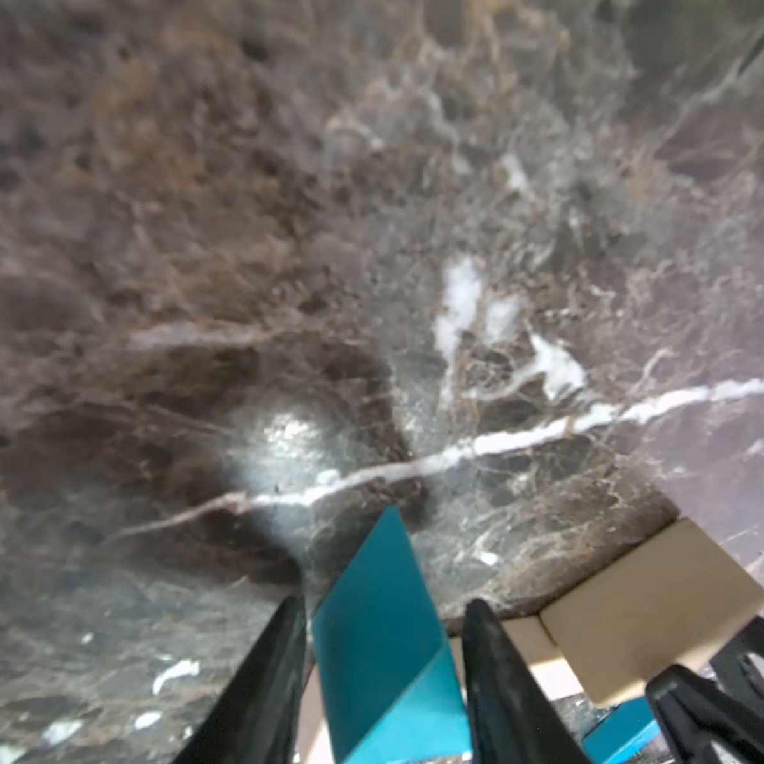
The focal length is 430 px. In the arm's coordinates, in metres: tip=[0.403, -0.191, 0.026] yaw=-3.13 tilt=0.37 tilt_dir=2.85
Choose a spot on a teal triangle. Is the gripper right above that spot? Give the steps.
Teal triangle: at (421, 730)
Going straight down, the gripper lands at: (385, 624)
Offset right in the image ≈ 0.001 m
Offset up in the image ≈ -0.002 m
Image right, in the arm's axes = (cos(yaw), sin(yaw)) = (cos(-3.13), sin(-3.13)) = (-1.000, -0.012)
Image up, in the arm's axes = (-sin(yaw), cos(yaw)) = (0.012, -1.000)
Move = offset right · image right + offset up · image up = 0.001 · (-1.000, -0.012) + (-0.002) · (0.012, -1.000) = (-0.001, 0.002) m
Target = tip + move = (0.403, -0.191) + (-0.001, 0.002) = (0.402, -0.189) m
Length of the move = √((-0.001)² + 0.002²) = 0.002 m
Lined up (within 0.02 m)? 0.002 < 0.02, so yes
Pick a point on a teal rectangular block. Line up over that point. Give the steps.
Teal rectangular block: at (392, 624)
Going straight down, the gripper lands at: (385, 624)
Offset right in the image ≈ 0.000 m
Offset up in the image ≈ 0.011 m
Image right, in the arm's axes = (cos(yaw), sin(yaw)) = (cos(-3.13), sin(-3.13)) = (-1.000, -0.012)
Image up, in the arm's axes = (-sin(yaw), cos(yaw)) = (0.012, -1.000)
Move = offset right · image right + offset up · image up = 0.000 · (-1.000, -0.012) + 0.011 · (0.012, -1.000) = (0.000, -0.011) m
Target = tip + move = (0.403, -0.191) + (0.000, -0.011) = (0.403, -0.202) m
Length of the move = √(0.000² + (-0.011)²) = 0.011 m
Lined up before moving (within 0.02 m)? 0.011 < 0.02, so yes
